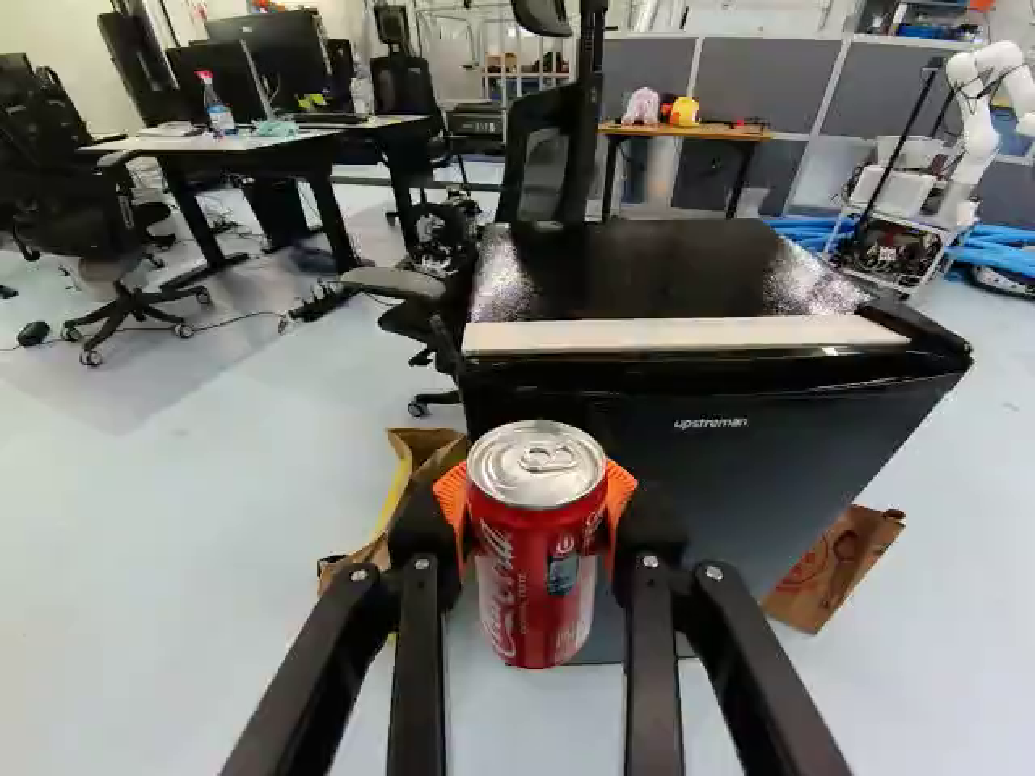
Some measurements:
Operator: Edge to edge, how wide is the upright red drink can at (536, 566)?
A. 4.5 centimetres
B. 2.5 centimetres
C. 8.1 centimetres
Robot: A.
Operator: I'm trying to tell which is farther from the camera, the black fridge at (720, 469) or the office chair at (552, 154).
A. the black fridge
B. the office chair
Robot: B.
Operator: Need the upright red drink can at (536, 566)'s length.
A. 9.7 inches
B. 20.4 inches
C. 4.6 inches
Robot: C.
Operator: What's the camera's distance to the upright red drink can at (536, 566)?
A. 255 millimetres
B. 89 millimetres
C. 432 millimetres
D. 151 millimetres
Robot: D.
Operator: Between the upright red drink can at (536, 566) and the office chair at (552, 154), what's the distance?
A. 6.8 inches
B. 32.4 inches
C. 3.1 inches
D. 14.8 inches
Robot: B.
